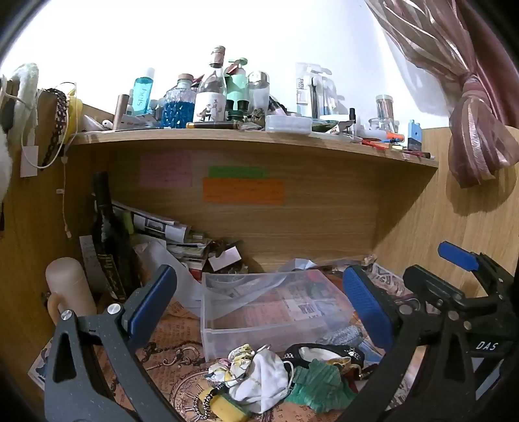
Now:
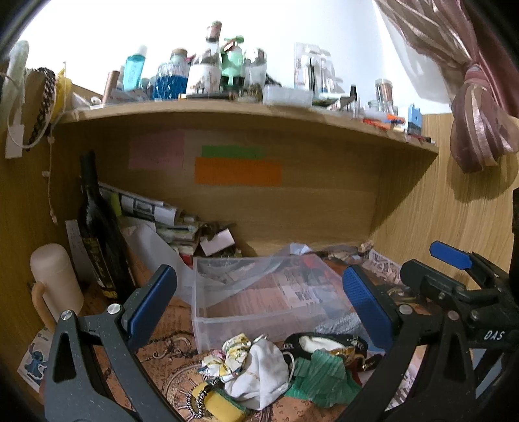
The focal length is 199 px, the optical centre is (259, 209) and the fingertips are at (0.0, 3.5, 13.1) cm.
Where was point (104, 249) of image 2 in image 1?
[117, 263]
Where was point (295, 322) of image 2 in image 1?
[297, 333]
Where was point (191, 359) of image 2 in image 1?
[198, 367]
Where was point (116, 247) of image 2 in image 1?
[127, 260]
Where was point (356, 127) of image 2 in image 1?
[355, 149]
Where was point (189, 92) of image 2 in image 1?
[196, 120]
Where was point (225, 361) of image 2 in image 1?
[230, 368]
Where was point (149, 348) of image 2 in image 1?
[159, 355]
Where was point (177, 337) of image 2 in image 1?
[186, 346]
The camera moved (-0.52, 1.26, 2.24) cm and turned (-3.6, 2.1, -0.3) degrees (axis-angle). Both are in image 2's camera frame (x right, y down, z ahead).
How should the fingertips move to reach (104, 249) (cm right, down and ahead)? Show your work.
In image 1: (117, 263)
Lens distortion: too large to triangulate
Depth ≈ 23.2 cm
Right of the camera ≈ -23.6 cm
Down from the camera ≈ 6.1 cm
Offset = (right, down, depth) - fingertips = (-23.6, 6.1, 23.2) - (0.0, 3.5, 13.1) = (-23.6, 2.6, 10.1) cm
If I closed now, would that point be between the fingertips? no
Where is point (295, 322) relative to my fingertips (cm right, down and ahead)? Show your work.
In image 1: (297, 333)
Lens distortion: too large to triangulate
Depth ≈ 24.9 cm
Right of the camera ≈ 5.2 cm
Down from the camera ≈ 16.1 cm
Offset = (right, down, depth) - fingertips = (5.2, 16.1, 24.9) - (0.0, 3.5, 13.1) = (5.2, 12.6, 11.8) cm
If I closed now, would that point be between the fingertips? no
